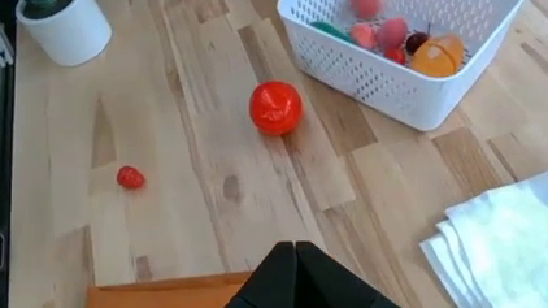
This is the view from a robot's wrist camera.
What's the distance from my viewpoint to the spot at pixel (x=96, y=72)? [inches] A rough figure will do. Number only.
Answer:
22
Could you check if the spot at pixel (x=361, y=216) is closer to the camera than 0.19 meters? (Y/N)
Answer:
N
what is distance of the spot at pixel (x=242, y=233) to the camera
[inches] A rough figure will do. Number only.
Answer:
16
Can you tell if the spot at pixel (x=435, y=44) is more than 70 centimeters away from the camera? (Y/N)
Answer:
N
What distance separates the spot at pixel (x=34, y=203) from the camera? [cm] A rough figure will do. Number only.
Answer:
46
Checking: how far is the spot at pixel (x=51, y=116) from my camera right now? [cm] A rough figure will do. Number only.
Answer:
53
